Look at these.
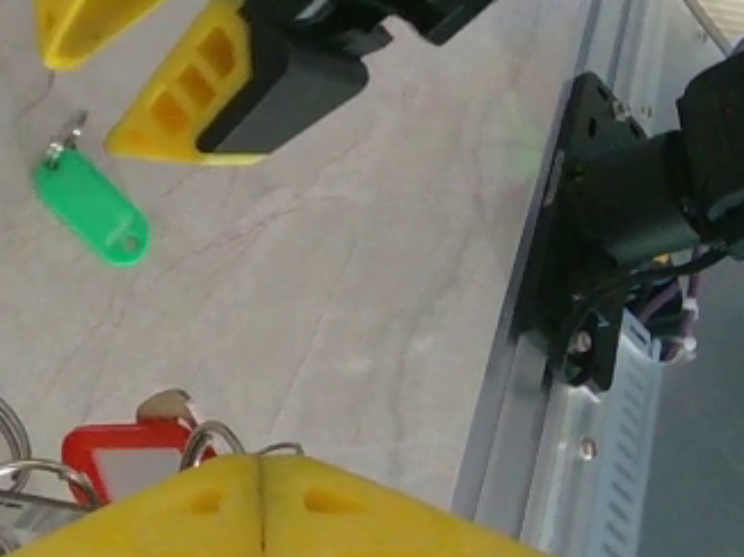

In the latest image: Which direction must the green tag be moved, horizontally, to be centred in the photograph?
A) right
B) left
A
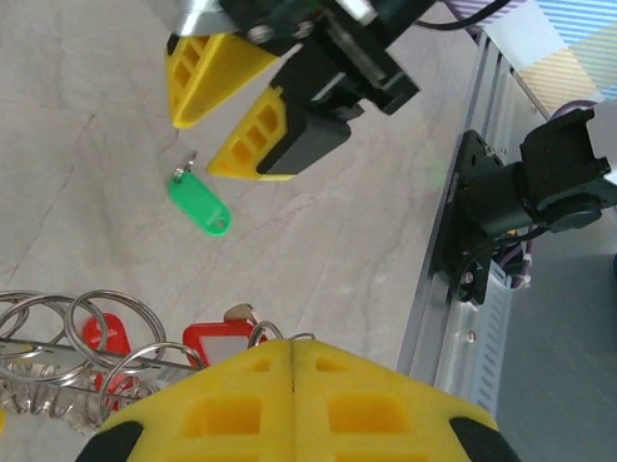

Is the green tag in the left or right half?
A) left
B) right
A
